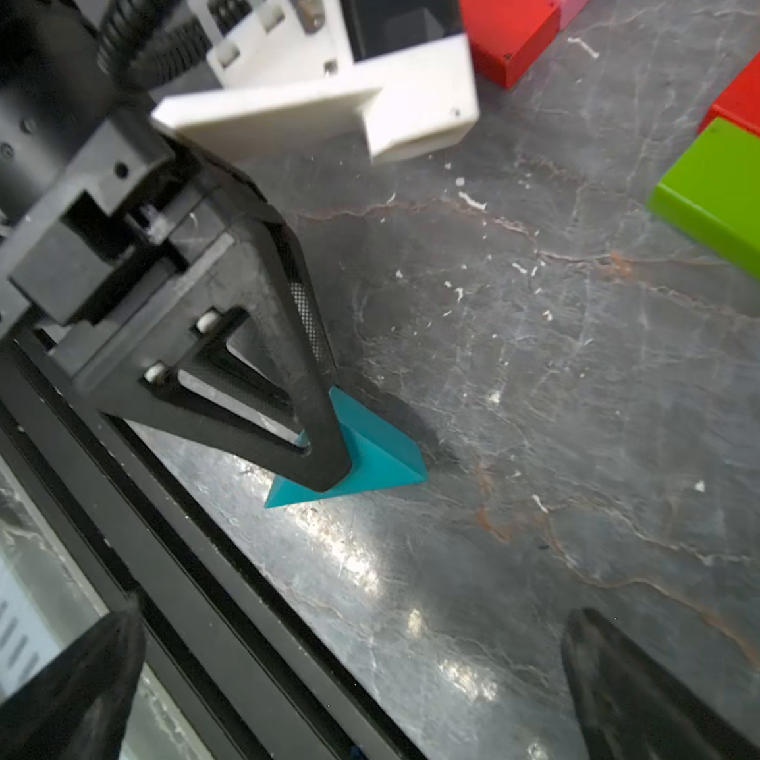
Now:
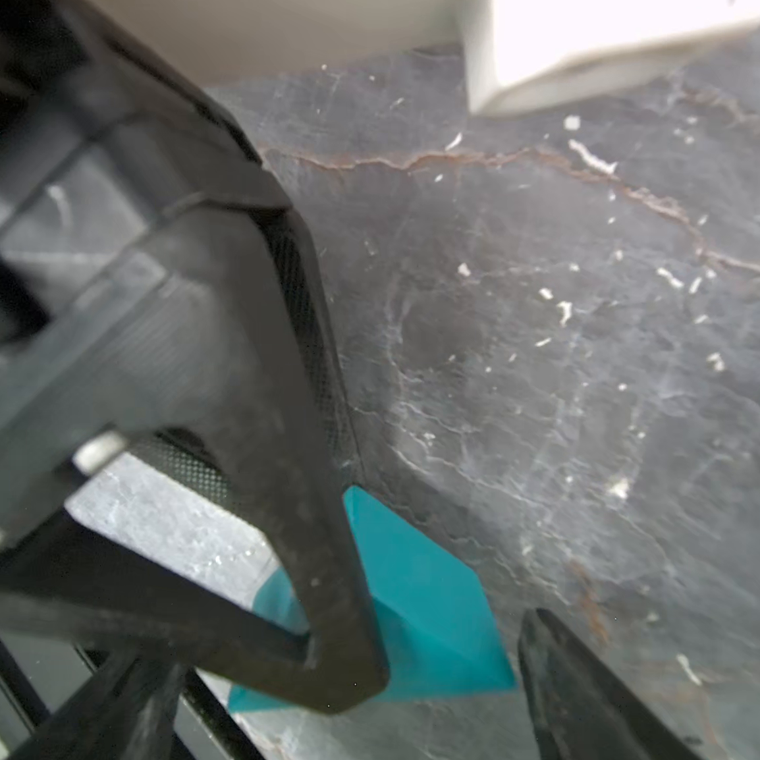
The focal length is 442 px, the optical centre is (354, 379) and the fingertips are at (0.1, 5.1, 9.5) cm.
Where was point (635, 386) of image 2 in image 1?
[501, 335]
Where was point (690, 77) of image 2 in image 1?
[527, 150]
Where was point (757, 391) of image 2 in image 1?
[572, 330]
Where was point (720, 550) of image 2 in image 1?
[555, 428]
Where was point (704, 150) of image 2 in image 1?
[535, 191]
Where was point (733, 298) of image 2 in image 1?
[556, 277]
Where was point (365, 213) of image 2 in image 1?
[339, 245]
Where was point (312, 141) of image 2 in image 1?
[306, 204]
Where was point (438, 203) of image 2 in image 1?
[382, 235]
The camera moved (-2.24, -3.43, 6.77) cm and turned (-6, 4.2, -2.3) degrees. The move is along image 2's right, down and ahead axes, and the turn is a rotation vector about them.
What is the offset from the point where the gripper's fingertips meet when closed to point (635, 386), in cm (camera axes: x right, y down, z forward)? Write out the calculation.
Same point in image 1: (501, 335)
Lens distortion: small
Without the rotation = (501, 335) rotated by (6, -4.2, 2.3) degrees = (470, 294)
Shift in x = 470 - 635 = -165 px
Pixels from centre = 470 - 354 = 116 px
Depth = (focal length * move right - pixels from centre * move ahead) / shift = (442 * (-2.24) - 116 * 6.77) / (-165) = (-990.08 - 785.32) / (-165) = -1775.4 / (-165) = 10.8 cm
Right of the camera = (x - centre x) * depth / focal length = (635 - 354) * 10.8 / 442 = 6.9 cm
Down from the camera = (y - centre y) * depth / focal length = (386 - 379) * 10.8 / 442 = 0.2 cm
From the fingertips = (right, down, depth) - fingertips = (6.9, 0.2, 10.8) - (0.1, 5.1, 9.5) = (6.8, -4.9, 1.3) cm
Would the fingertips close on that exact spot? no
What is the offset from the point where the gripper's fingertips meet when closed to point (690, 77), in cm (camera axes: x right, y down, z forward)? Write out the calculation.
Same point in image 1: (527, 150)
Lens distortion: small
Without the rotation = (527, 150) rotated by (6, -4.2, 2.3) degrees = (510, 102)
Shift in x = 510 - 690 = -180 px
Pixels from centre = 510 - 354 = 156 px
Depth = (focal length * move right - pixels from centre * move ahead) / shift = (442 * (-2.24) - 156 * 6.77) / (-180) = (-990.08 - 1056.12) / (-180) = -2046.2 / (-180) = 11.4 cm
Right of the camera: about 8.7 cm
Down from the camera: about -7.3 cm
From the fingertips = (right, down, depth) - fingertips = (8.7, -7.3, 11.4) - (0.1, 5.1, 9.5) = (8.6, -12.4, 1.9) cm
Would the fingertips close on that exact spot? no
